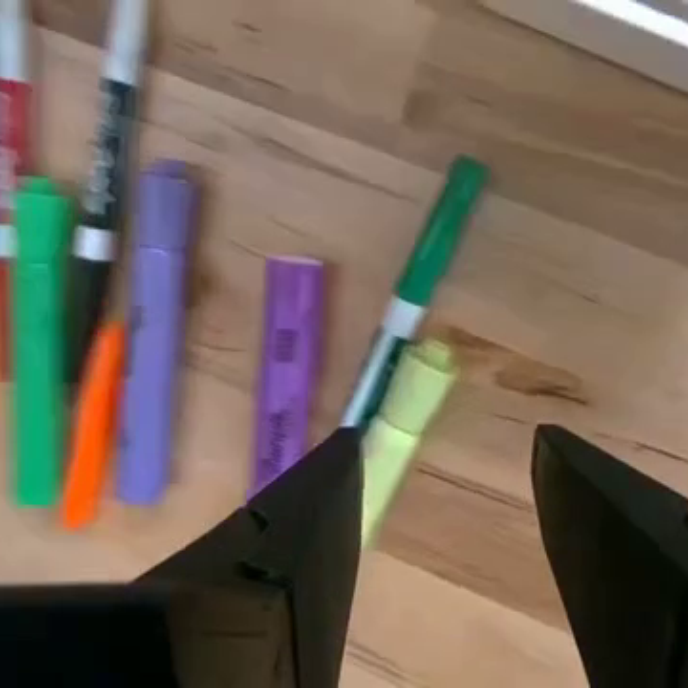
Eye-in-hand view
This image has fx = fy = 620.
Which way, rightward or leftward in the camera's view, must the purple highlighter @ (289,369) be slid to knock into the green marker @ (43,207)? leftward
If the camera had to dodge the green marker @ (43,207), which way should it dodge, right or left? right
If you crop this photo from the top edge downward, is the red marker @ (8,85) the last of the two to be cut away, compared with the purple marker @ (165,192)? no
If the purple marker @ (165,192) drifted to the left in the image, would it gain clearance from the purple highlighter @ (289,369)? yes
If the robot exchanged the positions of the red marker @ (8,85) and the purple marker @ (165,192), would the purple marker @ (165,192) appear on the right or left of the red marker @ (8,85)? left
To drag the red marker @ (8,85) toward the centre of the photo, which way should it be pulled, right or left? right
